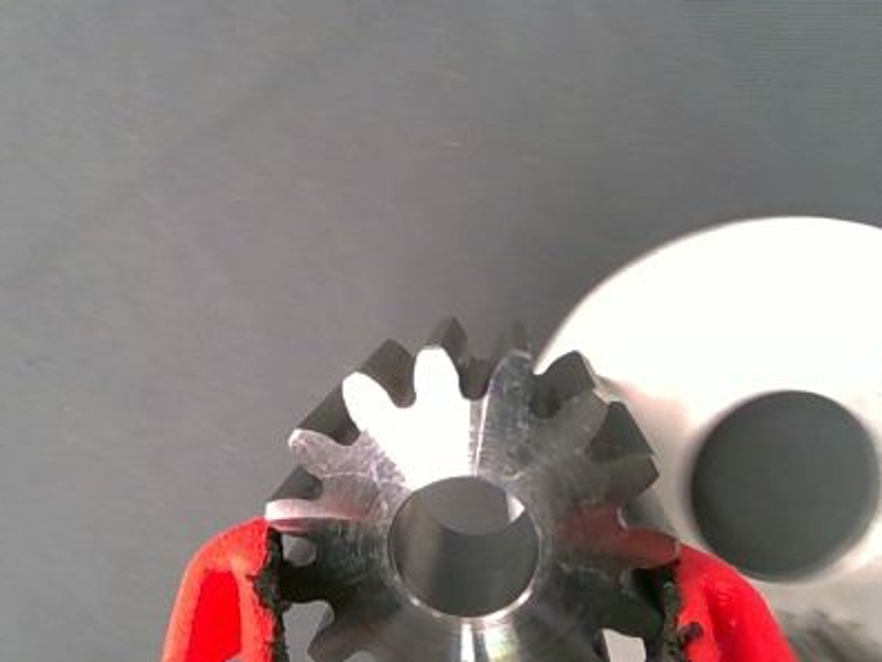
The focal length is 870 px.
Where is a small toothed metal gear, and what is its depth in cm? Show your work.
Position in the image: (466, 611)
Endpoints: (293, 598), (652, 465)
Size in pixels = √((652 - 293)² + (598 - 465)²) = 383 px
Physical size ≈ 3.9 cm
Depth = focal length × physical size / size in pixels = 870 × 3.9 / 383 = 8.9 cm
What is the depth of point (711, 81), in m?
0.212
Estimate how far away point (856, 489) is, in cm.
21.1
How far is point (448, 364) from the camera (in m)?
0.084
